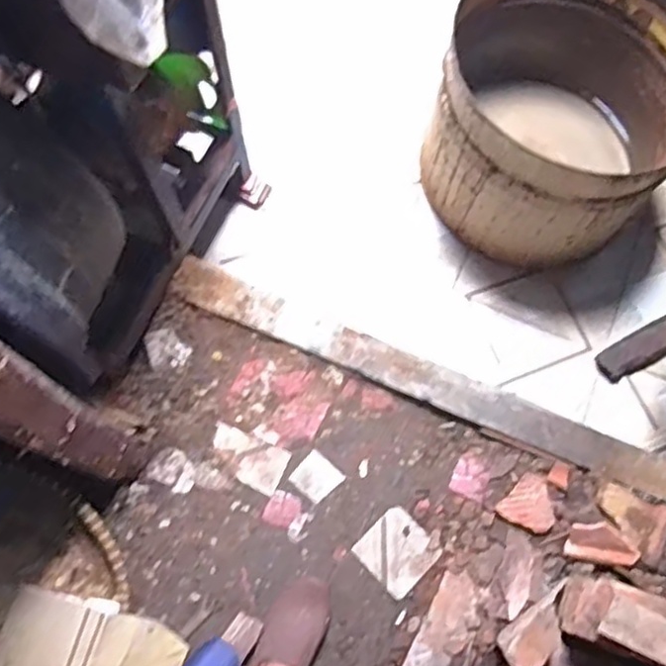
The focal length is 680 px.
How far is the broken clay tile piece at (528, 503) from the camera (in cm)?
138.5
